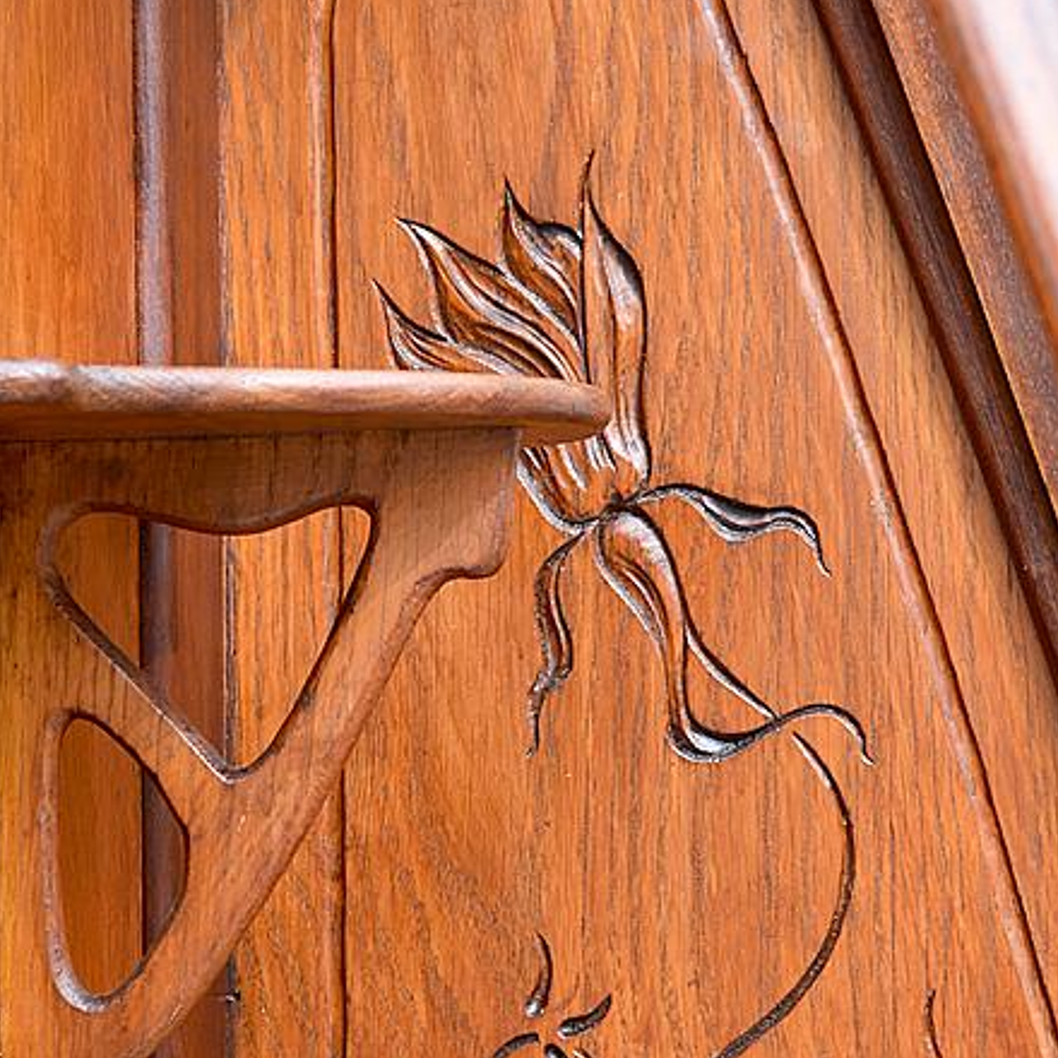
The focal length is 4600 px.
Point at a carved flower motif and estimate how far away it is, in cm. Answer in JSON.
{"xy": [609, 470], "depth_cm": 110.7}
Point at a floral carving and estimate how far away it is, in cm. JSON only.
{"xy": [547, 1047], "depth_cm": 110.8}
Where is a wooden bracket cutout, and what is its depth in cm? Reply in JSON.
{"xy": [97, 681], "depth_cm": 97.7}
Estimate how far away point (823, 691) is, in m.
1.097
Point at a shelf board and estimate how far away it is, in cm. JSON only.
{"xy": [198, 397], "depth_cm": 90.9}
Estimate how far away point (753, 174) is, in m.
1.100
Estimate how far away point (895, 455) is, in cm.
109.4
